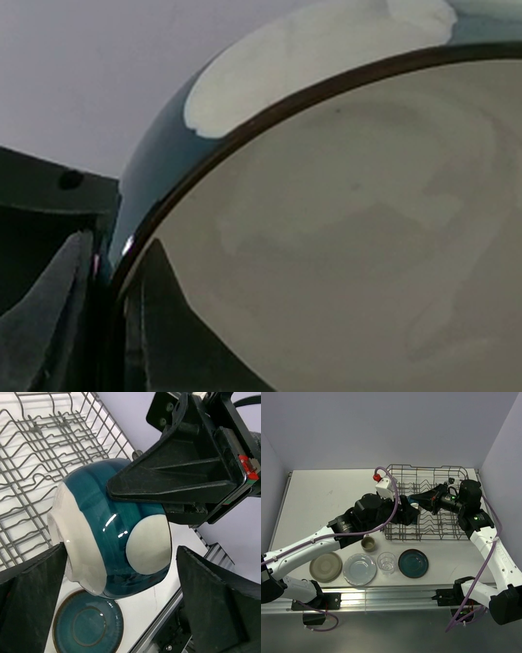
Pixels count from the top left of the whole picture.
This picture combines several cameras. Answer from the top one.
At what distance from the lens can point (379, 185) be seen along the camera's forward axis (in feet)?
0.577

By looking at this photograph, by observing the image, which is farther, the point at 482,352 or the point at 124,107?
the point at 124,107

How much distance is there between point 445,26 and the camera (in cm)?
11.4

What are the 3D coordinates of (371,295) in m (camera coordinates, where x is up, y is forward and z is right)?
(-0.024, 0.189, 0.026)

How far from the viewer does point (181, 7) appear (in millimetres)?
809

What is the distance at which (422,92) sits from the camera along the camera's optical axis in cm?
15.8

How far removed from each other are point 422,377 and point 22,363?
12.9 cm

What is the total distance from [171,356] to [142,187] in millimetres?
40

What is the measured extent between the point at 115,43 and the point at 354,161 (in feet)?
2.217

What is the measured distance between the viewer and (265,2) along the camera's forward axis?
0.829 meters

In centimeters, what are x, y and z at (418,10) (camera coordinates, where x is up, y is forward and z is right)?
(2.9, 12.1, 2.4)

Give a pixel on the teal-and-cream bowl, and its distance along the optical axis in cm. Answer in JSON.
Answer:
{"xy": [441, 253], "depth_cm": 18.6}

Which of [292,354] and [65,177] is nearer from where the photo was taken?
[292,354]

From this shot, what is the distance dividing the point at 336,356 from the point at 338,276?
0.019 m

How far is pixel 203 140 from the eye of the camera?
0.363ft

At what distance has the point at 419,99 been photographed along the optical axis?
0.159 metres

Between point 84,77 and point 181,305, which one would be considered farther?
point 84,77

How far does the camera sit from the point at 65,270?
114mm
